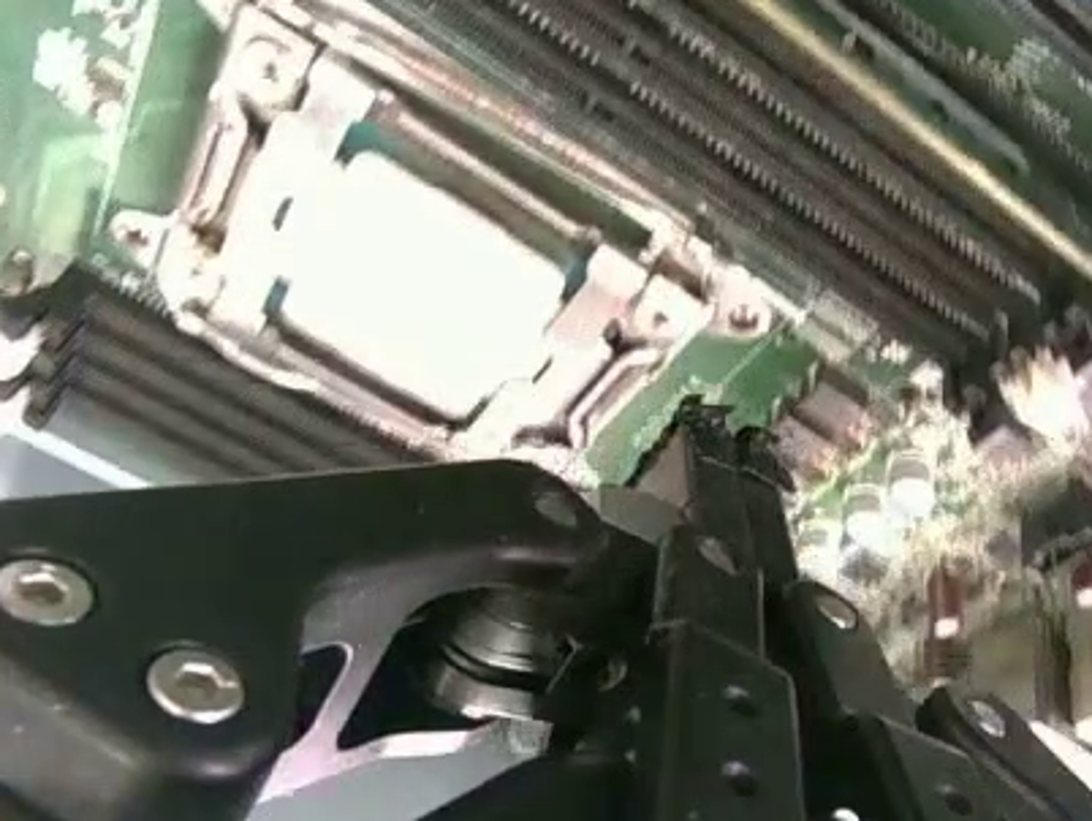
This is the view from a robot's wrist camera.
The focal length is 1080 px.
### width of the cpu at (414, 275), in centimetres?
About 4.1 centimetres.

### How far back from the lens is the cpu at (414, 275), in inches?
Close to 7.0 inches.

